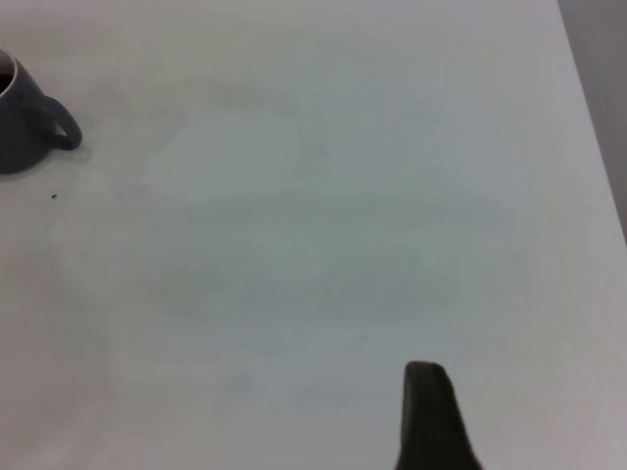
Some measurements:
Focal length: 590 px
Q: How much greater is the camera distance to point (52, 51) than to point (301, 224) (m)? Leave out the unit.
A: 0.095
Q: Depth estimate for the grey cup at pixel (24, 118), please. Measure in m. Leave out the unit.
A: 0.536
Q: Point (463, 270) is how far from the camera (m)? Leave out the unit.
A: 0.534
